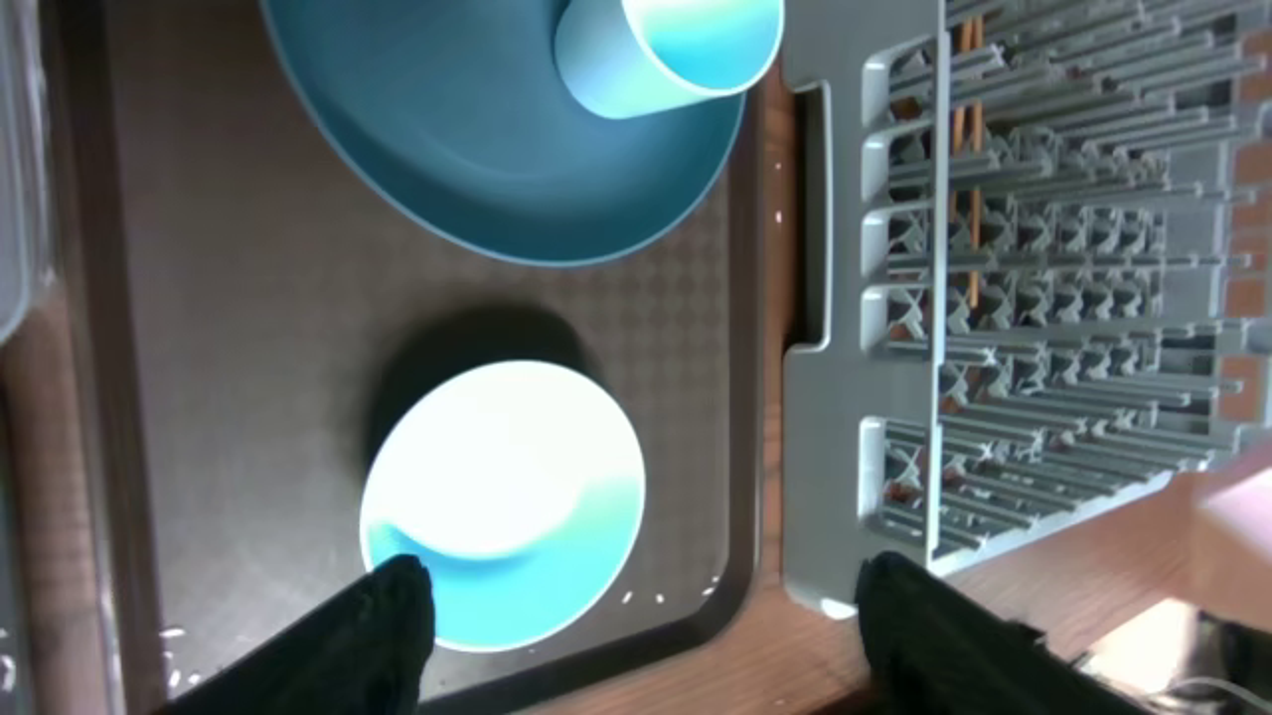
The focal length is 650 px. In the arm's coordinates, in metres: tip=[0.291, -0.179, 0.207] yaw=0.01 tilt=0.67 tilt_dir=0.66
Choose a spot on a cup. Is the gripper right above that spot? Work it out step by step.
Cup: at (672, 36)
Going straight down, the gripper lands at: (394, 423)
Gap right in the picture ~ 0.124 m
Gap up in the picture ~ 0.166 m
Picture right, in the arm's axes = (cos(yaw), sin(yaw)) = (cos(0.01), sin(0.01)) = (1.000, 0.010)
Picture up, in the arm's axes = (-sin(yaw), cos(yaw)) = (-0.010, 1.000)
Move = gap right * picture right + gap up * picture up = 0.124 * (1.000, 0.010) + 0.166 * (-0.010, 1.000) = (0.122, 0.167) m
Target = tip + move = (0.291, -0.179) + (0.122, 0.167) = (0.413, -0.012) m
Length of the move = sqrt(0.122**2 + 0.167**2) = 0.207 m
Lined up (within 0.02 m)? 0.207 >= 0.02, so no
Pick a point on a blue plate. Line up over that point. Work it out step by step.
Blue plate: at (549, 185)
Going straight down, the gripper lands at: (394, 423)
Gap right in the picture ~ 0.079 m
Gap up in the picture ~ 0.100 m
Picture right, in the arm's axes = (cos(yaw), sin(yaw)) = (cos(0.01), sin(0.01)) = (1.000, 0.010)
Picture up, in the arm's axes = (-sin(yaw), cos(yaw)) = (-0.010, 1.000)
Move = gap right * picture right + gap up * picture up = 0.079 * (1.000, 0.010) + 0.100 * (-0.010, 1.000) = (0.078, 0.101) m
Target = tip + move = (0.291, -0.179) + (0.078, 0.101) = (0.369, -0.078) m
Length of the move = sqrt(0.078**2 + 0.101**2) = 0.128 m
Lined up before the move (within 0.02 m)? 0.128 >= 0.02, so no
